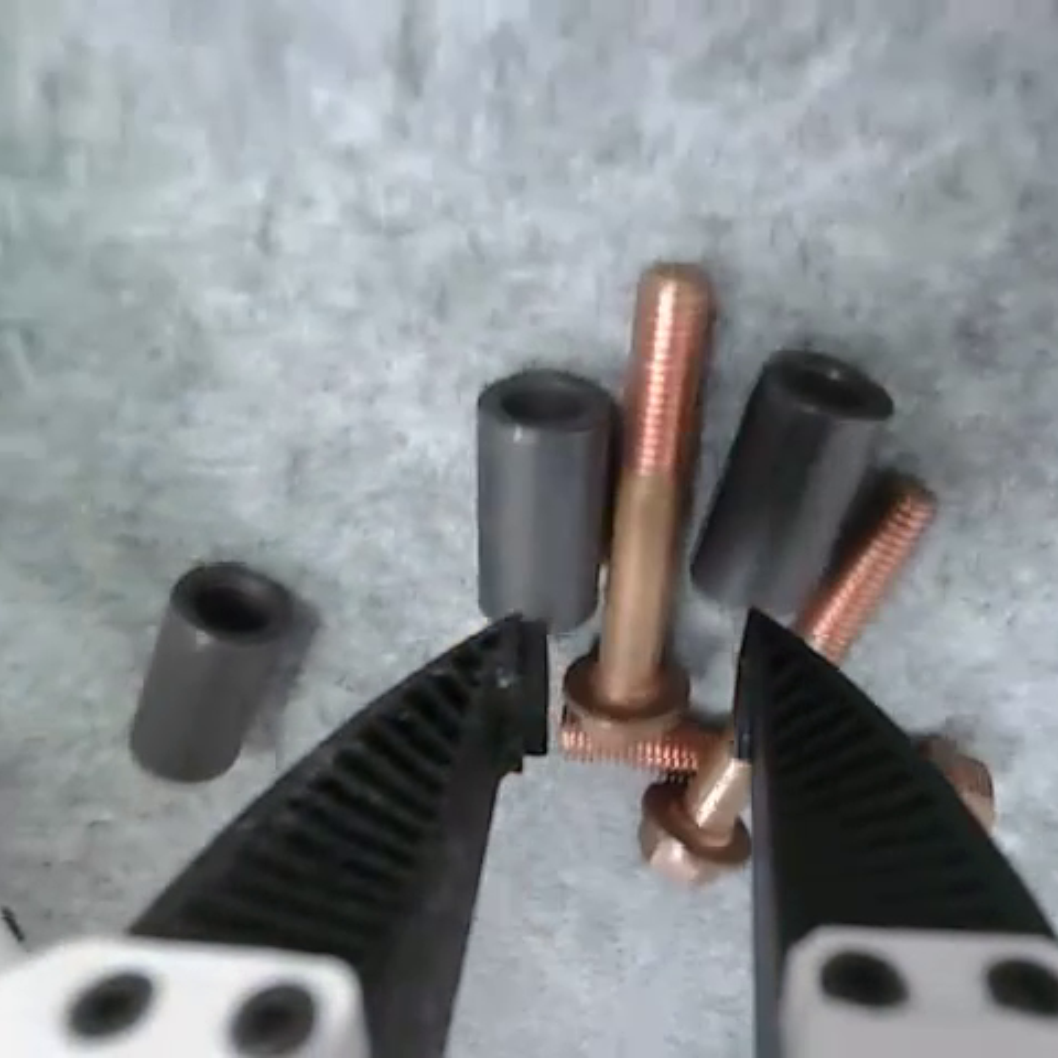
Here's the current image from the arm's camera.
Query: Checking: how far is the lone sleeve located at <212, 668> from the long bolt located at <651, 463>, in centimetres?
Result: 7.0 cm
Query: Can you tell whether the lone sleeve located at <212, 668> is broader than 3 cm? Reply YES or NO.
Result: NO
Query: What is the longest measurement of the lone sleeve located at <212, 668>, in centimetres?
Result: 3.6 cm
Query: What's the camera's distance to the long bolt located at <651, 463>, in centimetres?
Result: 13.4 cm
